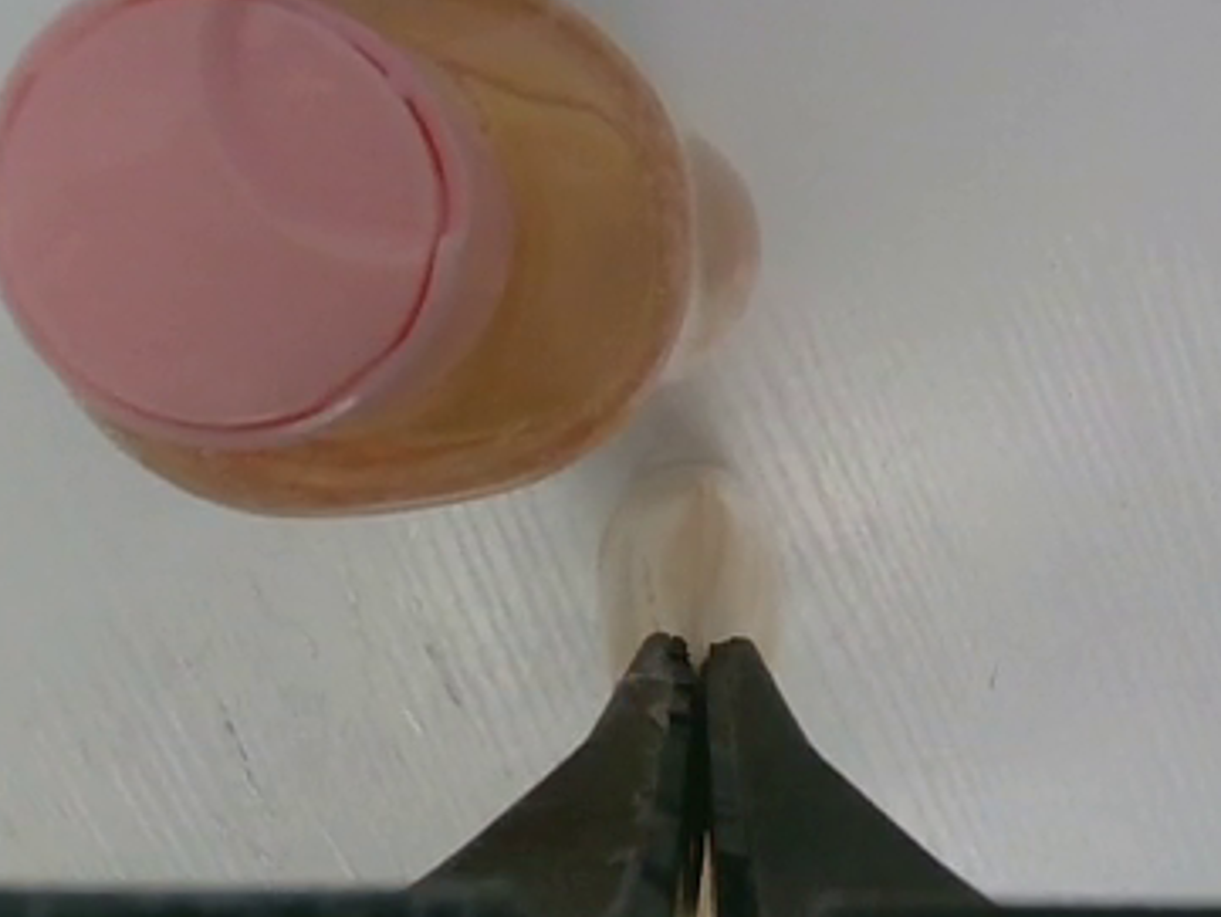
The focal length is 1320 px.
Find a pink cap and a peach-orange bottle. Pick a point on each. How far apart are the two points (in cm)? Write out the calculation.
Pink cap: pixel (248, 228), depth ≈ 8.3 cm
Peach-orange bottle: pixel (346, 221), depth ≈ 8.4 cm
Difference across the image ≈ 0.6 cm
Depth difference = 8.4 - 8.3 = 0.1 cm
Total distance = sqrt(difference across the image^2 + depth difference^2) = sqrt(0.6^2 + 0.1^2) = 0.6 cm
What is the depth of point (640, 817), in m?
0.093
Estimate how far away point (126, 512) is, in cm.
28.7
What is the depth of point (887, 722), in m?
0.301
